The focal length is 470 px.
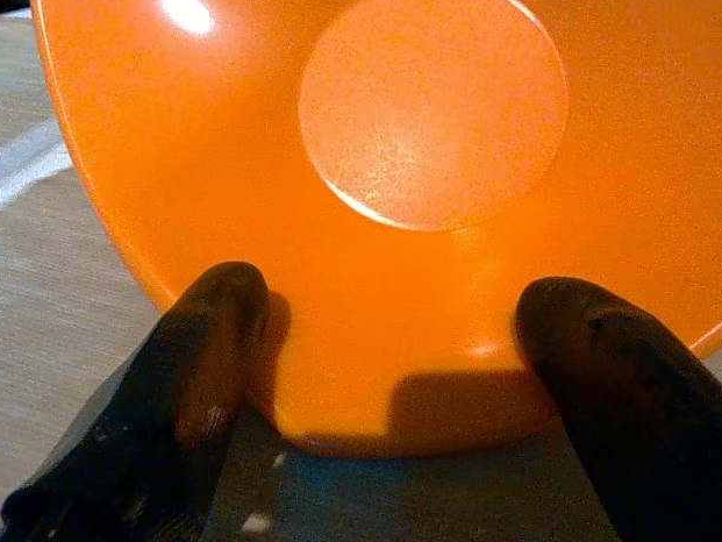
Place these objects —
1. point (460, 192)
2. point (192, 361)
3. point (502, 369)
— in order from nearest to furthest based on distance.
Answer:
point (192, 361) < point (502, 369) < point (460, 192)

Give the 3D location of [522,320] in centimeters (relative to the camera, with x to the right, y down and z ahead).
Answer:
(3.6, 1.1, 10.4)

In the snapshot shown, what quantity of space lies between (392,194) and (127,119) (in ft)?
0.24

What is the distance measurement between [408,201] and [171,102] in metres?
0.07

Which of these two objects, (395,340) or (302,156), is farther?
(302,156)

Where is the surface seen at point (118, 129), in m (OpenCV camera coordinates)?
(-0.062, -0.036, 0.119)

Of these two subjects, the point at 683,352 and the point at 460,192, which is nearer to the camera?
the point at 683,352

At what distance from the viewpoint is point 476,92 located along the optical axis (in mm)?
141

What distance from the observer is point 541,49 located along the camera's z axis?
0.14m

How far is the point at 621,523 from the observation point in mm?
72

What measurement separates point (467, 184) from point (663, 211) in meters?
0.05

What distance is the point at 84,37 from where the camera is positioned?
119 mm

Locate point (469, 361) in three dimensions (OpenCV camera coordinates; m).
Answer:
(0.024, 0.020, 0.105)

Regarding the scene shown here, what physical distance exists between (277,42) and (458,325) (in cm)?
10.3

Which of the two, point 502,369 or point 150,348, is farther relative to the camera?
point 502,369

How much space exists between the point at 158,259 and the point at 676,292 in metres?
0.12

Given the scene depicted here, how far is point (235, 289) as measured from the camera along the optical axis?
0.294 feet

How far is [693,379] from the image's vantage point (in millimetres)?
64

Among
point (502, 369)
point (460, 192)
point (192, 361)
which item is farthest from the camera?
point (460, 192)

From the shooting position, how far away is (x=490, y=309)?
115mm

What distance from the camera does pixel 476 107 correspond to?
0.14 m

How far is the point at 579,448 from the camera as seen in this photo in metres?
0.08

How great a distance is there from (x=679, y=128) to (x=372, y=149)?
0.08 meters
